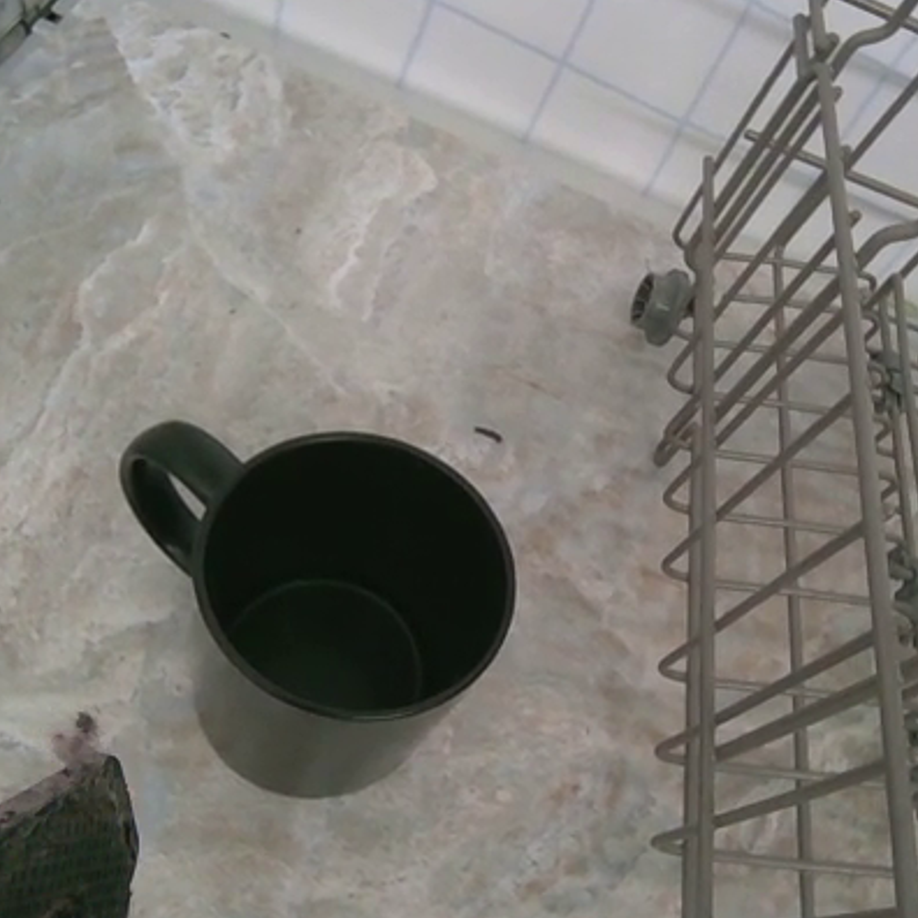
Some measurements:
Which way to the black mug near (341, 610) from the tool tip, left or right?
Left
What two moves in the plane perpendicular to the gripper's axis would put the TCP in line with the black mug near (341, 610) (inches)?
Left 3.1 in; down 4.4 in
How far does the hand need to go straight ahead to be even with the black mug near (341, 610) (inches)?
7.6 in
